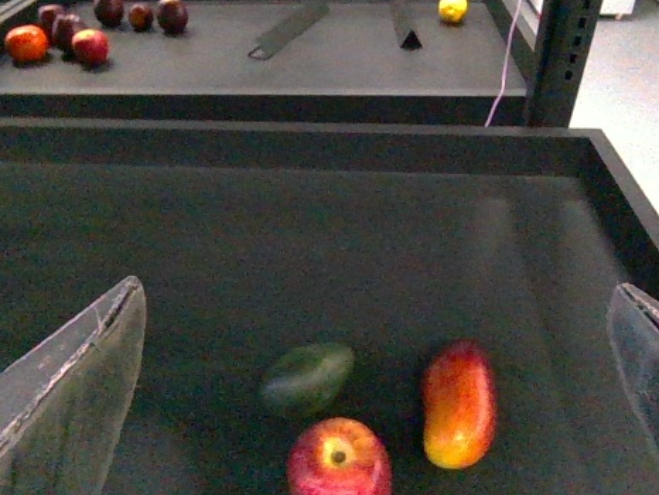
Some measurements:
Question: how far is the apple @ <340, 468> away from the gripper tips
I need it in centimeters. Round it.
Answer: 37 centimeters

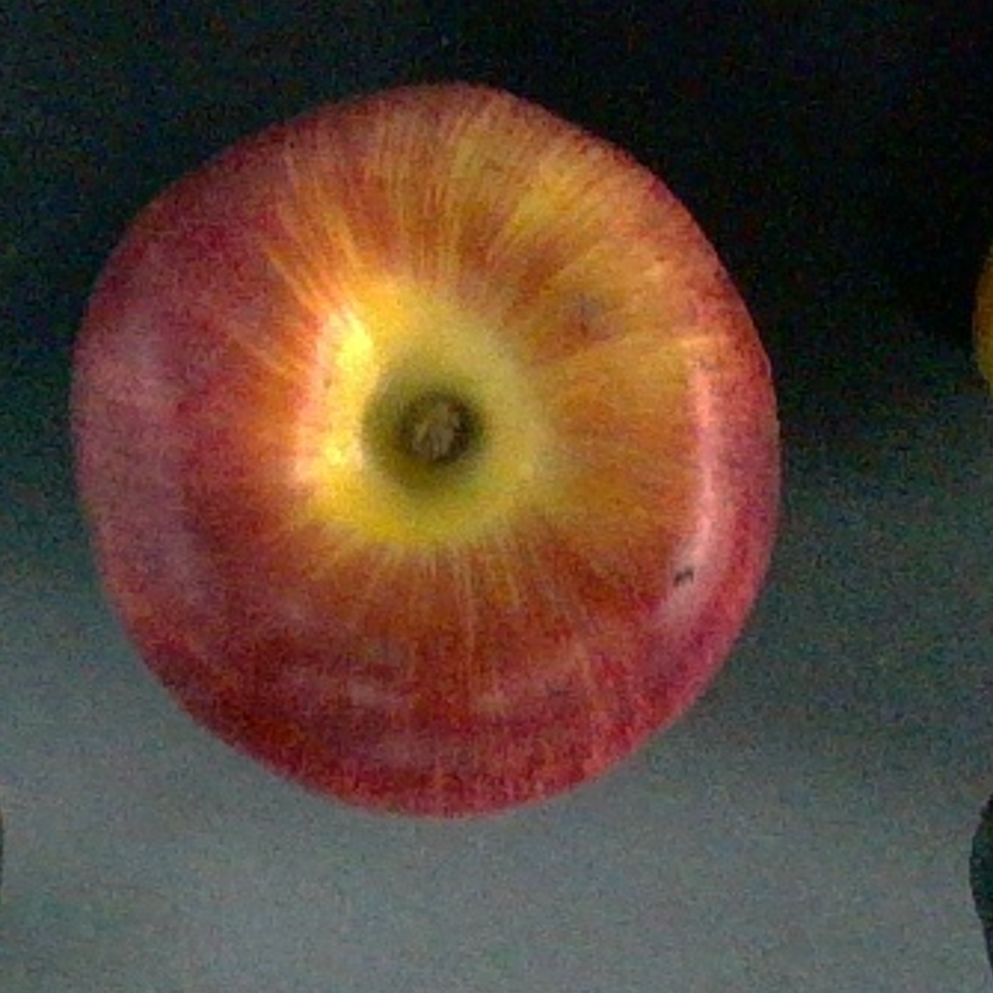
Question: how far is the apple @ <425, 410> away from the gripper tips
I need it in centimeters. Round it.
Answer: 4 centimeters

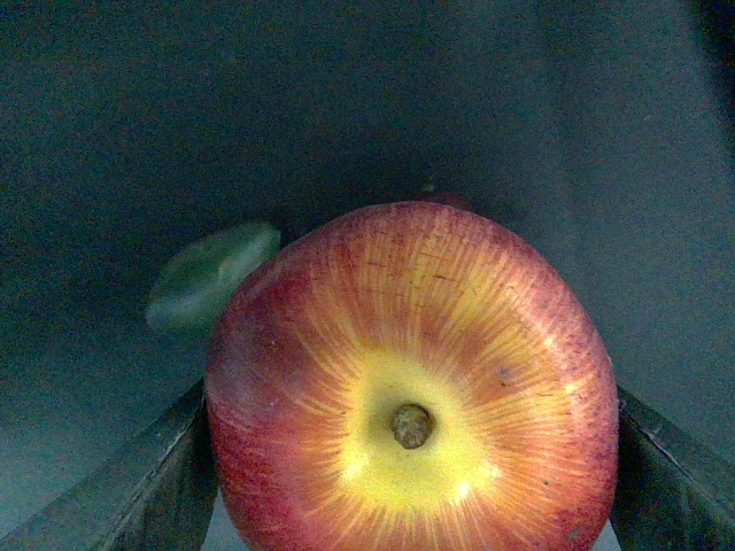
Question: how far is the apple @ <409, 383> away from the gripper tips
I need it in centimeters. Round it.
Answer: 3 centimeters

